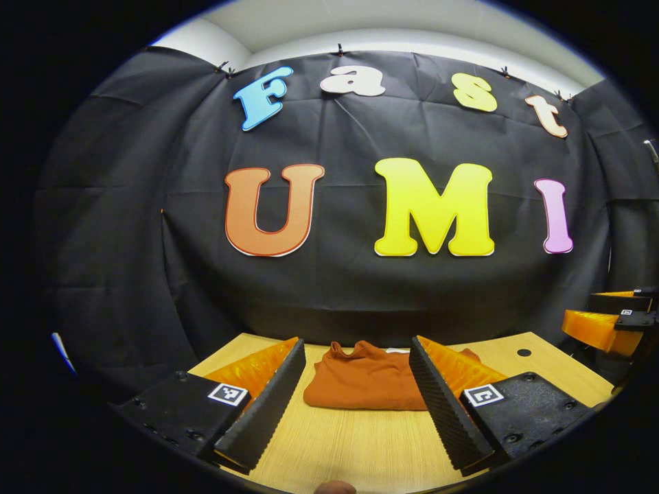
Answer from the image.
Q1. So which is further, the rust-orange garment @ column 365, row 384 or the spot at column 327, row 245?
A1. The spot at column 327, row 245

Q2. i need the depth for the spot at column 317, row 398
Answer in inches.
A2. Approx. 13.3 inches

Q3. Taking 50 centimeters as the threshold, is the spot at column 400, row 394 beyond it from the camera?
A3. No

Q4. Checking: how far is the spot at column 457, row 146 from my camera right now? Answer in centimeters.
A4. Approx. 55.9 centimeters

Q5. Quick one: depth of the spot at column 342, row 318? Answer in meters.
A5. Approx. 0.643 meters

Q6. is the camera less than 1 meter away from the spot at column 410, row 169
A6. Yes

